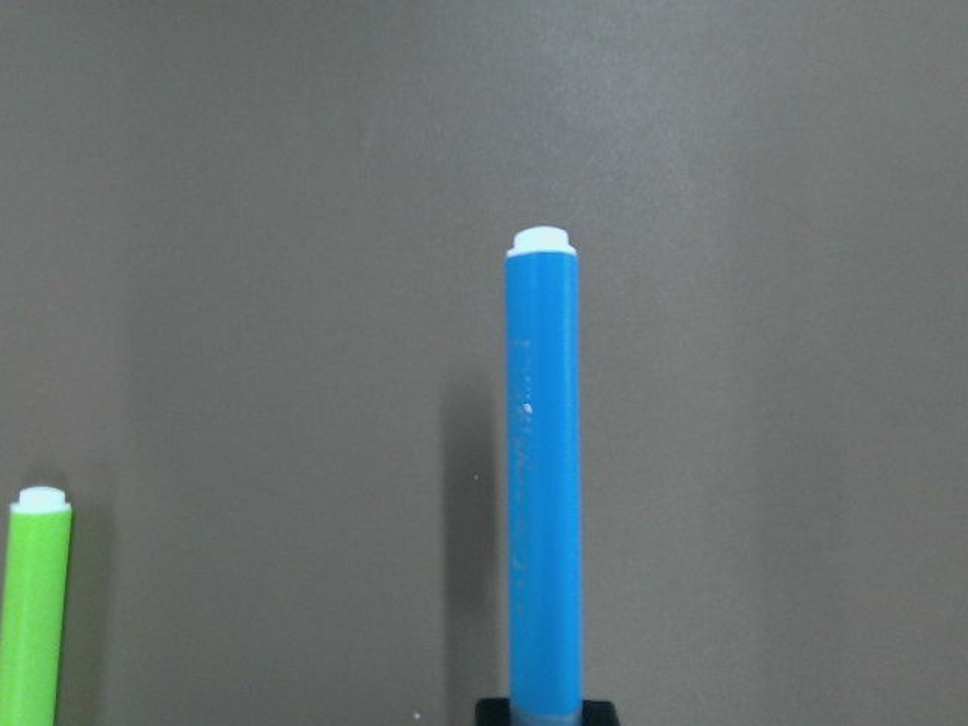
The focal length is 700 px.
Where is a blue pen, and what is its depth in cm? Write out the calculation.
Pixel: (542, 260)
Endpoints: (509, 476), (579, 476)
Apparent size = 579 - 509 = 70 px
Actual size ≈ 1.4 cm
Depth = focal length × actual size / apparent size = 700 × 1.4 / 70 = 14.0 cm
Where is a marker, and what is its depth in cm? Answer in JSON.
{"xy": [38, 540], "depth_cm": 19.4}
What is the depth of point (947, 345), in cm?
21.1
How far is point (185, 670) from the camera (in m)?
0.20
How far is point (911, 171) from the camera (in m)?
0.21
